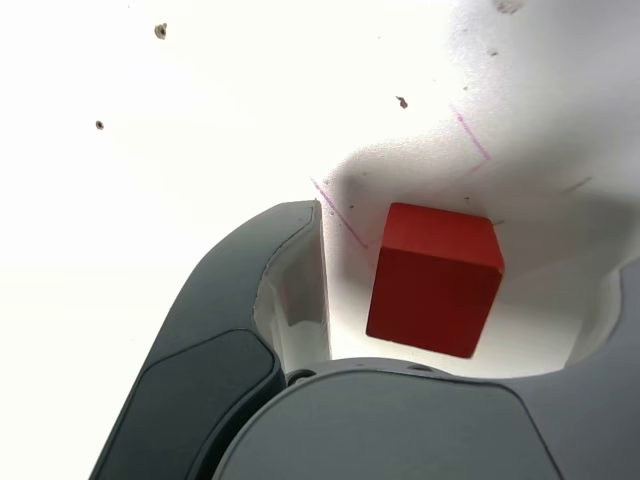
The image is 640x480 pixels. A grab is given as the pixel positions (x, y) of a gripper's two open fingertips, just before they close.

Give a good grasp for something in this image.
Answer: [[356, 247], [509, 278]]

